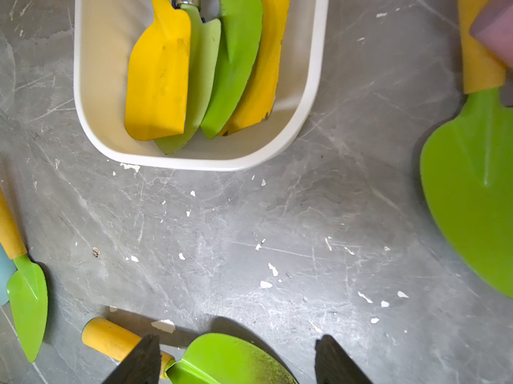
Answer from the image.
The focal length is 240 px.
Relative to the gripper's fingertips, the green shovel at pixel (236, 378) is positioned zero inches right, four inches down and two inches forward.
